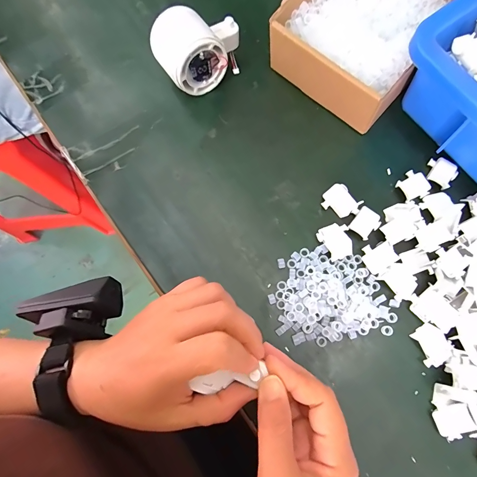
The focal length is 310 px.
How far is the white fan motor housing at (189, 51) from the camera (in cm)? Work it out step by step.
Edge pixels: (192, 9), (192, 96)
True span ≈ 8.5 cm
Apparent span = 96 − 9 = 87 px
Distance from the camera = focal length × true span ÷ apparent span = 310 × 8.5 ÷ 87 = 30.3 cm
